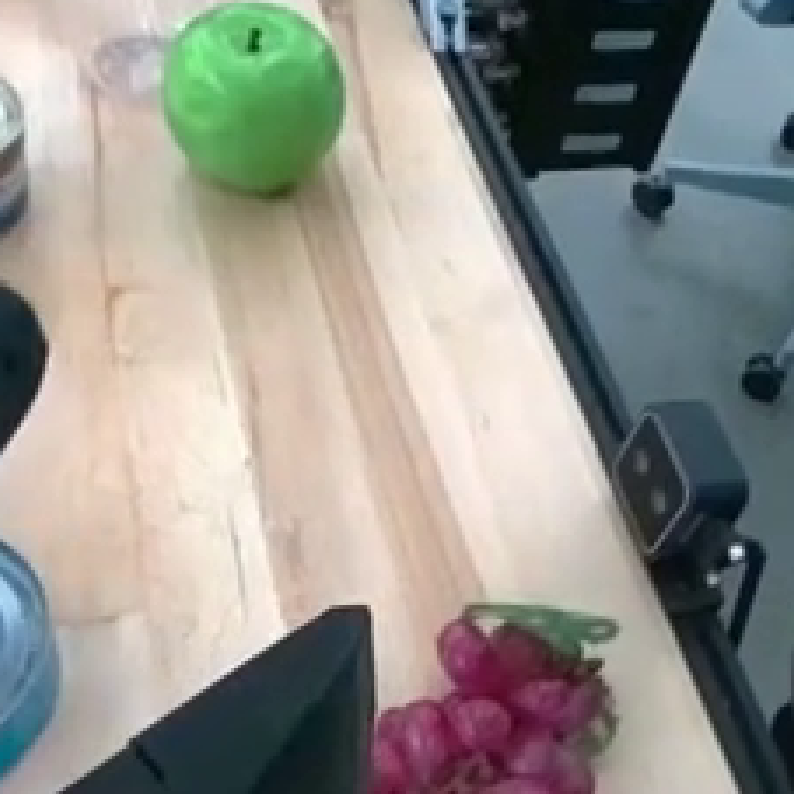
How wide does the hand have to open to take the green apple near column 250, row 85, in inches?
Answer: around 3.1 in
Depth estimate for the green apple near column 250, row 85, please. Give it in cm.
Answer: around 47.9 cm
